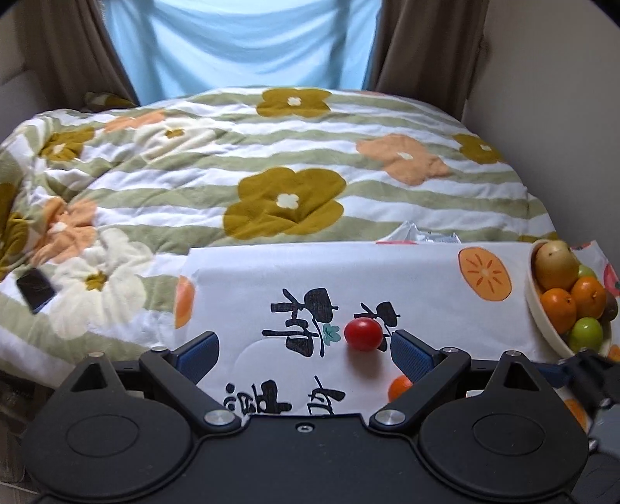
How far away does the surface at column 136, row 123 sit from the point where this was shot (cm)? The distance between the lens and the surface at column 136, row 123 is 77.2 cm.
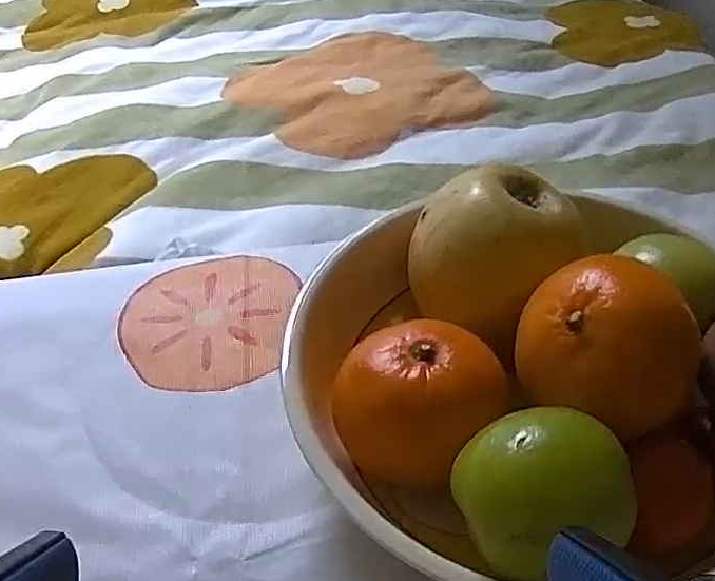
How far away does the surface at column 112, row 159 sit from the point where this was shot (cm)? The distance between the lens and the surface at column 112, row 159 is 76.0 cm.
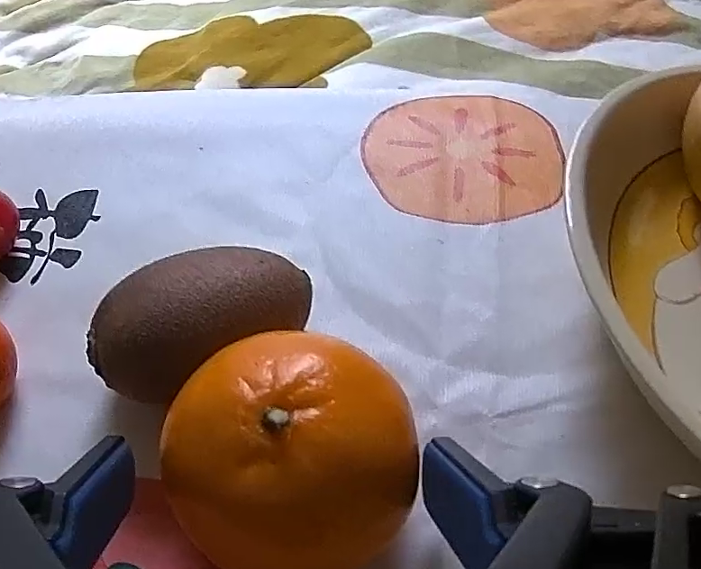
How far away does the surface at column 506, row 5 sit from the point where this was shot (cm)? The distance between the lens and the surface at column 506, row 5 is 69.3 cm.
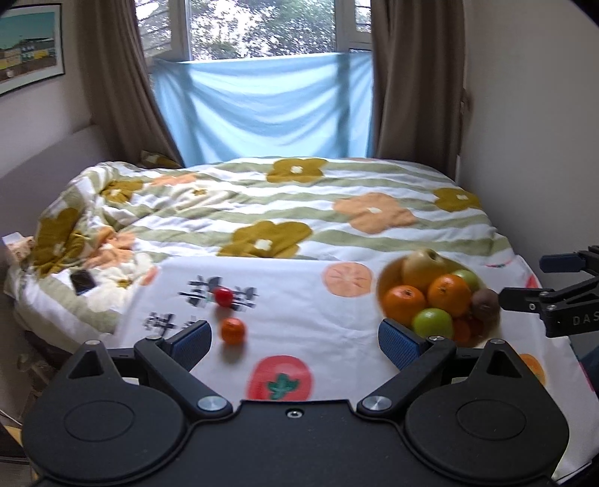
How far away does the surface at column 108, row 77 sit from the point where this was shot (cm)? The distance between the lens and the surface at column 108, row 77 is 112.4 cm.
